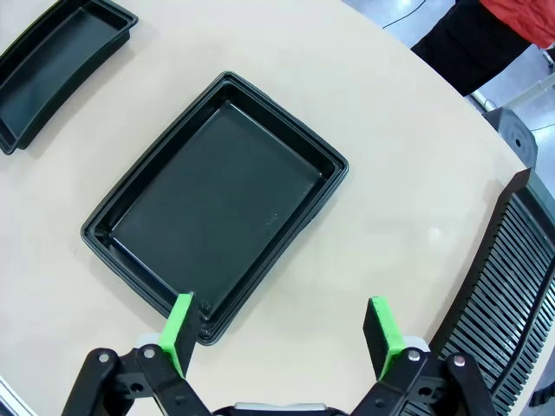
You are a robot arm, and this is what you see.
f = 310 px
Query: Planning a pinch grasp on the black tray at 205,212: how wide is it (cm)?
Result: 13.4
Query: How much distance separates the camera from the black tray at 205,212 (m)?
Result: 0.259
